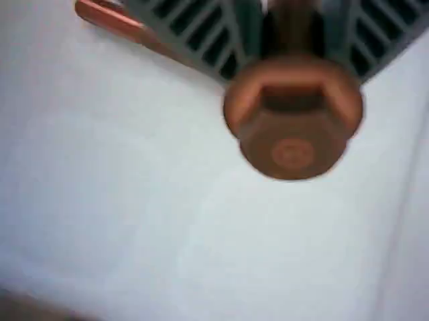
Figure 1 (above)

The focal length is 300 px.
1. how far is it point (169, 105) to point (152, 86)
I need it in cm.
1.7 cm.
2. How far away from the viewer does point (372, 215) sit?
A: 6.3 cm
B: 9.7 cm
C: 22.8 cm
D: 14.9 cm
C
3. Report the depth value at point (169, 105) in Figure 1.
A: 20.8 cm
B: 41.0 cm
A
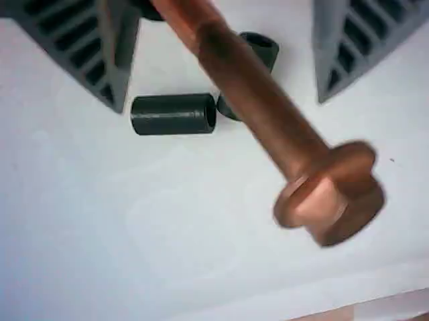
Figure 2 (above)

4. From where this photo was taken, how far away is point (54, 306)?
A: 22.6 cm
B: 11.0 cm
A
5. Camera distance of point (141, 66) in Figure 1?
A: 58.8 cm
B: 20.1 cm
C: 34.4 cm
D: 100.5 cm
B
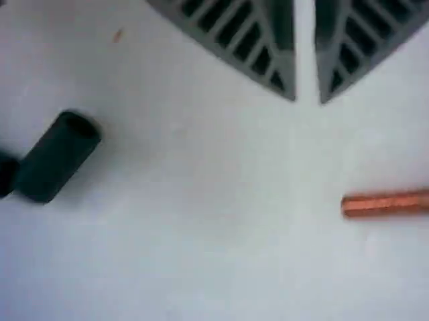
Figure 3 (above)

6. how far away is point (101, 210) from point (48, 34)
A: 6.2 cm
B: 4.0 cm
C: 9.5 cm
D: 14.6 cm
D
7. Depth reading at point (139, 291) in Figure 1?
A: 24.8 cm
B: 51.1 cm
A
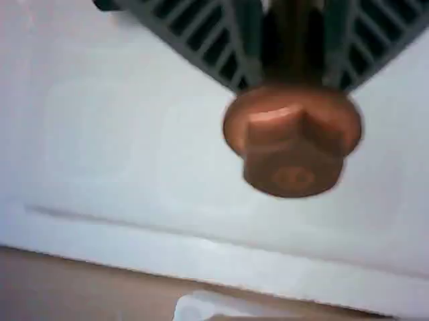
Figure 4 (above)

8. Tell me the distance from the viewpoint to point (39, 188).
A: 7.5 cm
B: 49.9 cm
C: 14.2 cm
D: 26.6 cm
D
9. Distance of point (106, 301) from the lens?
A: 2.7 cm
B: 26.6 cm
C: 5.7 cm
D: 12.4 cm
B
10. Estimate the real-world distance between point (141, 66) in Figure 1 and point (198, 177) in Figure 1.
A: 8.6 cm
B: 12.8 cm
A
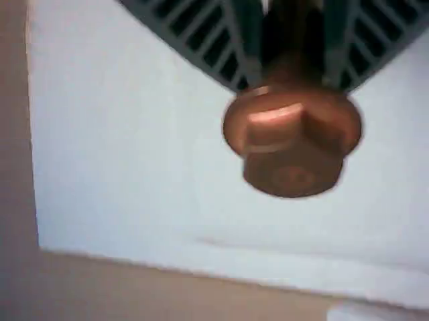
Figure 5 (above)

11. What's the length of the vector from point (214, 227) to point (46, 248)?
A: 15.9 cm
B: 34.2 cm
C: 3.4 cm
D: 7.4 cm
A
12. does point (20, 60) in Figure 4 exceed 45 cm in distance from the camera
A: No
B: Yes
A
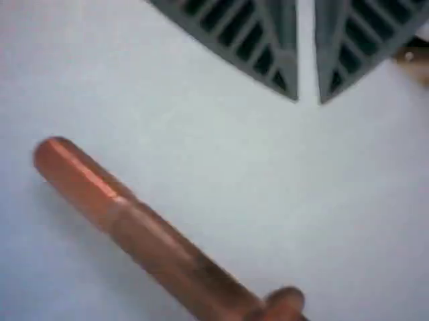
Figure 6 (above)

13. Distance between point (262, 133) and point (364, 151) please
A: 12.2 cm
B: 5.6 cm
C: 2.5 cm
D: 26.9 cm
B
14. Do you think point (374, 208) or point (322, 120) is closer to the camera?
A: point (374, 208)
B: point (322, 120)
B
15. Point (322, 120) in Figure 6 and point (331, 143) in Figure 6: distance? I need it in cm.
1.6 cm.
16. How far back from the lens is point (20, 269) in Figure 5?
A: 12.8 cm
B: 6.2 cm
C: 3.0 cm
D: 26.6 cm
D
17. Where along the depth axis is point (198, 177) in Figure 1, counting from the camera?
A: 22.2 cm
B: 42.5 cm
A
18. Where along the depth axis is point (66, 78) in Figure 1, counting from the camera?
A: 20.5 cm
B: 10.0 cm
A
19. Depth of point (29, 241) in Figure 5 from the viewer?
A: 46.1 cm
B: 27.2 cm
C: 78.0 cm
B
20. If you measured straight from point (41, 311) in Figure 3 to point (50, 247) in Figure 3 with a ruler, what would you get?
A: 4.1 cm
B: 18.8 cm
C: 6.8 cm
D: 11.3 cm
A
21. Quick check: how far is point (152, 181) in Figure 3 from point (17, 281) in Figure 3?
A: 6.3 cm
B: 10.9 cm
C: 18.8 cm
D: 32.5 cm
B
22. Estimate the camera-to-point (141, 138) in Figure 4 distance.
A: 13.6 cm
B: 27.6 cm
B
